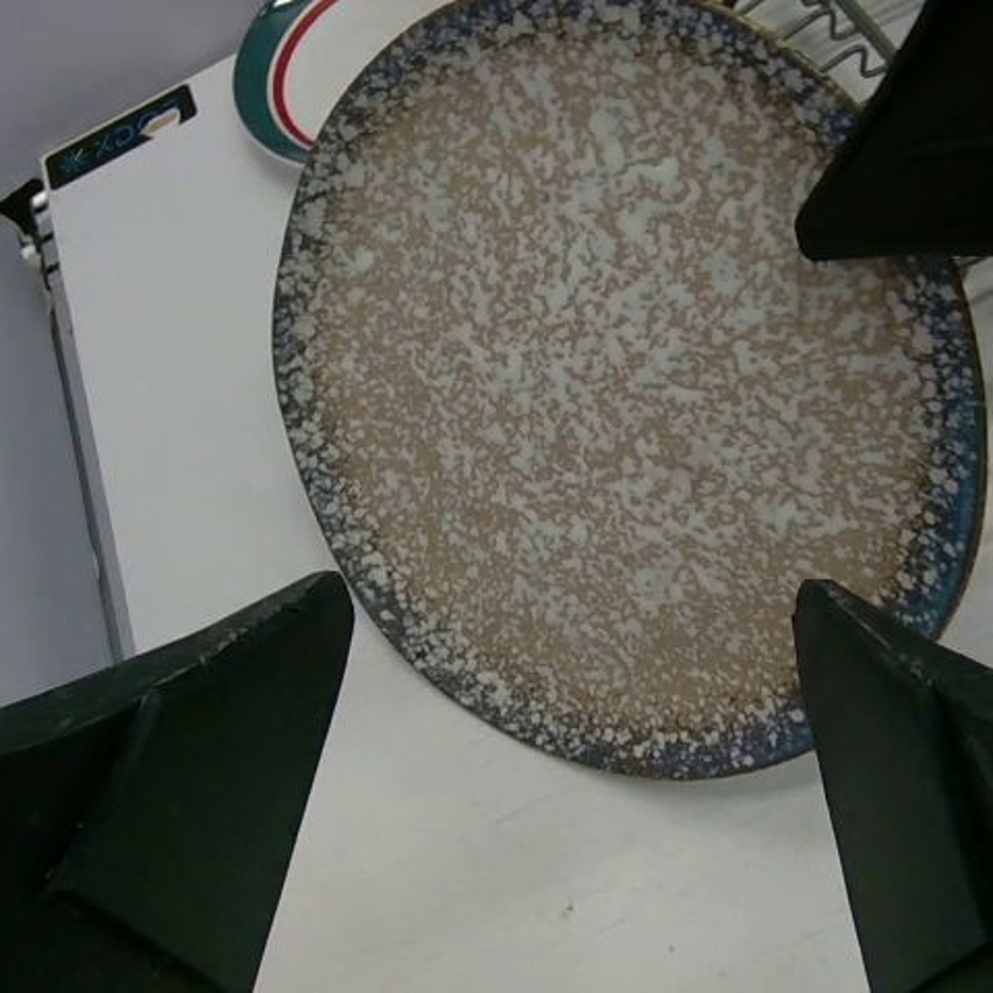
From fingertips to the dish rack @ (x=849, y=40), what's the distance, in mm? A rough figure will do.

391 millimetres

What's the depth to the speckled plate @ (x=592, y=418), in mm? A rough figure will do.

287 millimetres

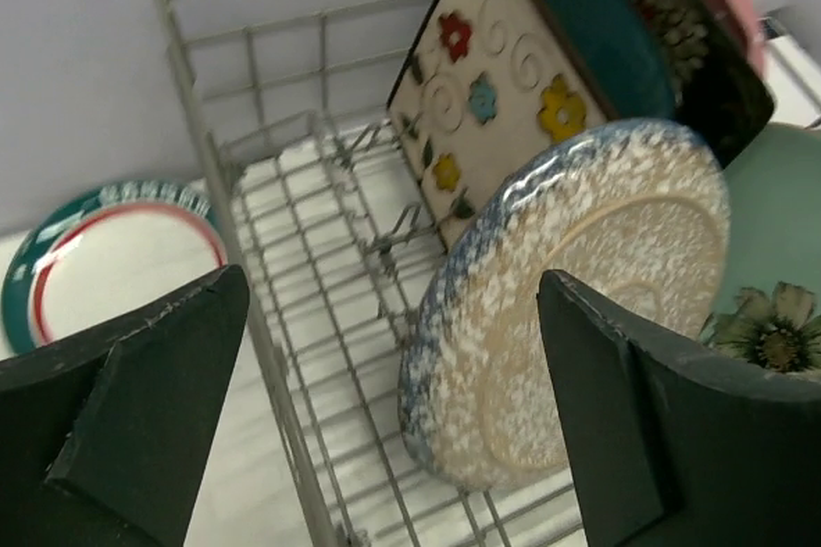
From fingertips to the mint round plate @ (x=788, y=314), what's the distance, in mm? A rough figure will do.

408 millimetres

What's the depth to the dish rack @ (x=341, y=256), in mm? A rough figure will do.

495 millimetres

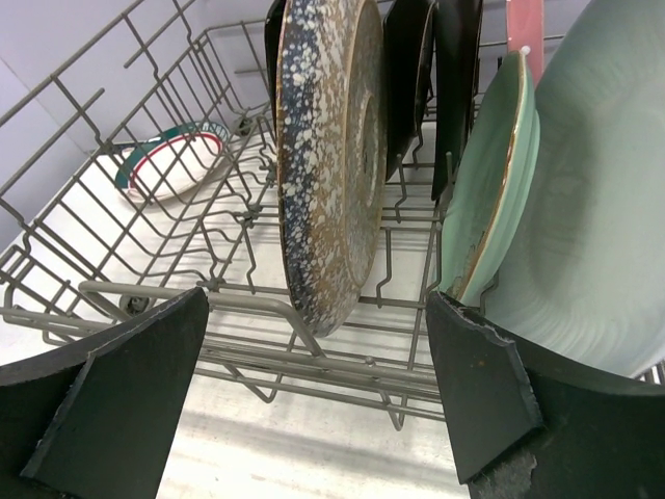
From fingertips to the speckled grey round plate @ (x=330, y=78), what's the distance, in mm? A rough figure will do.

109 millimetres

What's the depth to the mint round plate @ (x=464, y=239), in mm? A rough figure will do.

340 millimetres

